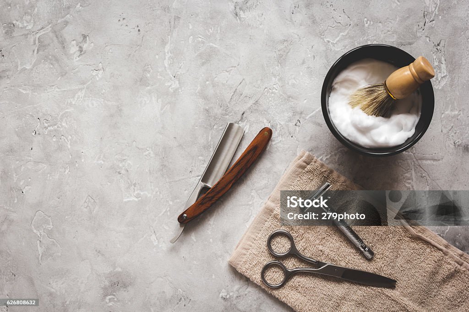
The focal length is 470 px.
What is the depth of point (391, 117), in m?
0.509
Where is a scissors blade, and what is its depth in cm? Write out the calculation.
Pixel: (357, 275)
Endpoints: (318, 269), (395, 284)
Apparent span = √((395 - 318)² + (284 - 269)²) = 78 px
Physical span ≈ 9.3 cm
Distance from the camera = focal length · physical span / apparent span = 470 · 9.3 / 78 = 56.0 cm
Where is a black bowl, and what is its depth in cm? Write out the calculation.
Pixel: (395, 61)
Endpoints: (349, 51), (411, 144)
Apparent span = √((411 - 349)² + (144 - 51)²) = 112 px
Physical span ≈ 12.2 cm
Distance from the camera = focal length · physical span / apparent span = 470 · 12.2 / 112 = 51.2 cm
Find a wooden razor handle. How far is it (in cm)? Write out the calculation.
Pixel: (229, 176)
Endpoints: (183, 222), (271, 130)
Apparent span = √((271 - 183)² + (222 - 130)²) = 127 px
Physical span ≈ 15.5 cm
Distance from the camera = focal length · physical span / apparent span = 470 · 15.5 / 127 = 57.4 cm
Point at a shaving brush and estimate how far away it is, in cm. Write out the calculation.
Pixel: (392, 88)
Endpoints: (352, 106), (431, 66)
Apparent span = √((431 - 352)² + (106 - 66)²) = 89 px
Physical span ≈ 9.1 cm
Distance from the camera = focal length · physical span / apparent span = 470 · 9.1 / 89 = 48.1 cm
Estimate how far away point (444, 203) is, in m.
0.571
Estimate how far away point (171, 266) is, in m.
0.586
